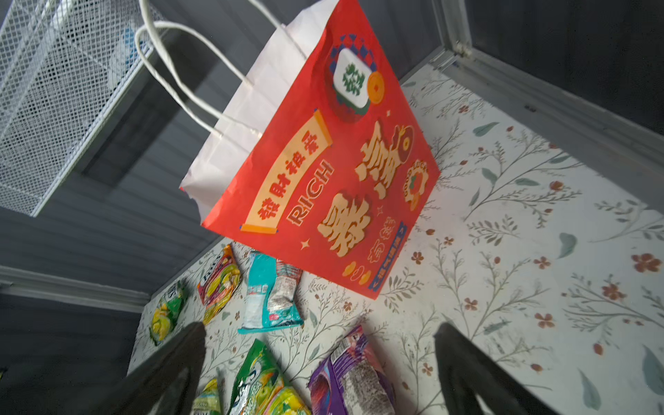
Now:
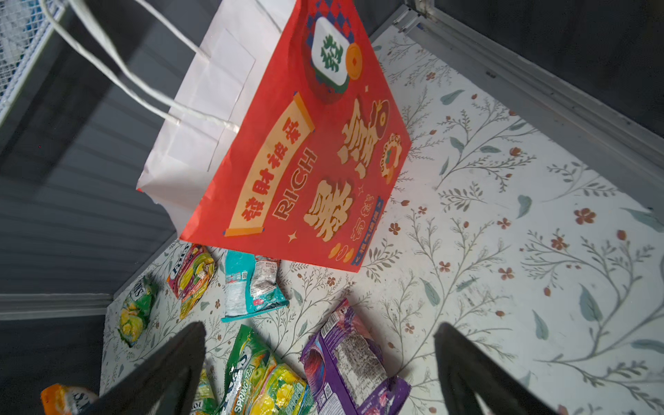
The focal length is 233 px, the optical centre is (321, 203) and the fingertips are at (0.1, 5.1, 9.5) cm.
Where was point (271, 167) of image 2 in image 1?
[288, 173]
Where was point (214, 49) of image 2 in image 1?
[258, 79]
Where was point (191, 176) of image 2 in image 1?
[224, 181]
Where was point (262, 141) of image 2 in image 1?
[282, 149]
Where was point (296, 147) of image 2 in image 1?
[313, 158]
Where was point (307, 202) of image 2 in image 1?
[322, 212]
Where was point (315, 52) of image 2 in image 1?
[337, 77]
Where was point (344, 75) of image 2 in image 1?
[365, 98]
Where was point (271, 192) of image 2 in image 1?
[287, 196]
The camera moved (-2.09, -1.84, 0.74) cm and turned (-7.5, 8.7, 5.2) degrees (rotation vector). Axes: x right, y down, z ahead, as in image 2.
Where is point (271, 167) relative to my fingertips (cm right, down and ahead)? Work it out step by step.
Same point in image 1: (288, 173)
Lens distortion: small
With the camera's turn undone = (288, 173) rotated by (7.5, -8.7, -5.2) degrees = (245, 145)
Shift in x = 245 - 271 = -26 px
Pixels from centre = 245 - 321 = -76 px
Depth = (focal length × move right - pixels from centre × move ahead) / shift = (233 × (-2.09) - (-76) × 0.74) / (-26) = (-486.97 - (-56.24)) / (-26) = -430.73 / (-26) = 16.6 cm
Right of the camera ≈ -3.6 cm
Down from the camera ≈ -2.4 cm
From the fingertips = (right, down, depth) - fingertips = (-3.6, -2.4, 16.6) - (0.1, 5.1, 9.5) = (-3.7, -7.5, 7.1) cm
Is that point where the fingertips would close? no
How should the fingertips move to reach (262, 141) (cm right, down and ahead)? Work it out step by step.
Same point in image 1: (282, 149)
Lens distortion: small
With the camera's turn undone = (282, 149) rotated by (7.5, -8.7, -5.2) degrees = (235, 119)
Shift in x = 235 - 262 = -27 px
Pixels from centre = 235 - 321 = -86 px
Depth = (focal length × move right - pixels from centre × move ahead) / shift = (233 × (-2.09) - (-86) × 0.74) / (-27) = (-486.97 - (-63.64)) / (-27) = -423.33 / (-27) = 15.7 cm
Right of the camera ≈ -4.0 cm
Down from the camera ≈ -3.9 cm
From the fingertips = (right, down, depth) - fingertips = (-4.0, -3.9, 15.7) - (0.1, 5.1, 9.5) = (-4.1, -9.0, 6.2) cm
Is that point where the fingertips would close? no
